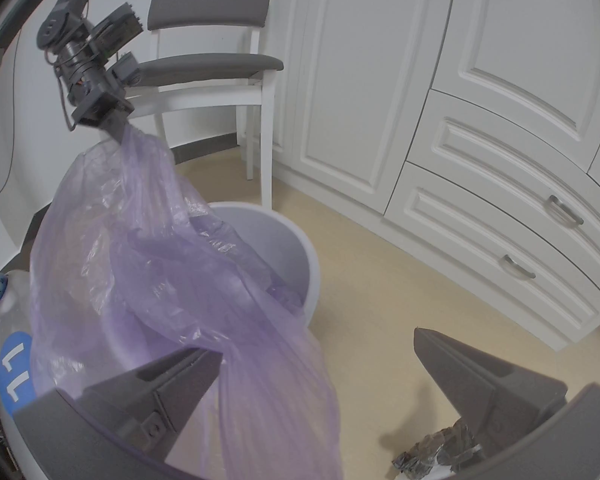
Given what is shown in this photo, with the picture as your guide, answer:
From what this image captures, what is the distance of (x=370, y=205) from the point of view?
1.863 ft

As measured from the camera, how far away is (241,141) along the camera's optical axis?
872 mm

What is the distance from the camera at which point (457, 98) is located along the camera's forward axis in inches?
10.62

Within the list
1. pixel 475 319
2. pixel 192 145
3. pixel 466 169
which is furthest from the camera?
pixel 192 145

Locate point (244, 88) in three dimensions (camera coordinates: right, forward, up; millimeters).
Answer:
(-113, 308, 287)

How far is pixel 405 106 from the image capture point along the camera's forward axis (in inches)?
14.15

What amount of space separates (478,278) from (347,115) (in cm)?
59.5

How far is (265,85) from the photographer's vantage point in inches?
12.30

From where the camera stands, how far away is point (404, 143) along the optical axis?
408 mm

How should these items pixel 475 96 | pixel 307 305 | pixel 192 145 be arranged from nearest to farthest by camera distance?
pixel 307 305, pixel 475 96, pixel 192 145

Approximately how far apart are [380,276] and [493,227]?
1.044 ft

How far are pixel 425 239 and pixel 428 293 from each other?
15.3 cm

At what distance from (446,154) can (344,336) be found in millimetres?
464

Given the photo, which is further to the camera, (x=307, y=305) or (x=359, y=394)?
(x=359, y=394)

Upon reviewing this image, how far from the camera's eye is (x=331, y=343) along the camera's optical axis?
359mm

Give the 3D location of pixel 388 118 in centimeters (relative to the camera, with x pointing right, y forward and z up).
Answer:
(21.4, 40.4, 30.3)

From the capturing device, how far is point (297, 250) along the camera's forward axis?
233mm

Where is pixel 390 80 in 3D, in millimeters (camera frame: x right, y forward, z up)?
(207, 348, 381)

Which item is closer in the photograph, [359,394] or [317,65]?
[359,394]

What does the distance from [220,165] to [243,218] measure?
800mm

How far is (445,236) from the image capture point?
43.3 centimetres

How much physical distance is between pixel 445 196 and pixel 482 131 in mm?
175
